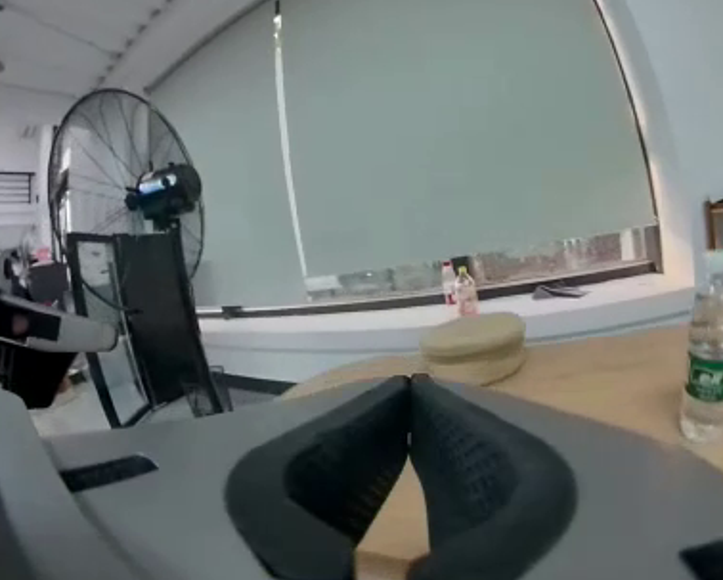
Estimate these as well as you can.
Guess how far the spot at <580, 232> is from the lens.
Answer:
107.5 cm
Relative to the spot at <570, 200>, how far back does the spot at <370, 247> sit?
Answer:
49.0 cm
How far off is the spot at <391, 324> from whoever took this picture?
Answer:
140.6 cm
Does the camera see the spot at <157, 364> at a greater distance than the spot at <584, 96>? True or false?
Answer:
True
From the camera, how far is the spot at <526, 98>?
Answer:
102.7 cm
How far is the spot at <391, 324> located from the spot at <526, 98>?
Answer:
128.6 cm
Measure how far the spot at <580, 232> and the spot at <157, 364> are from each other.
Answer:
272.1 cm
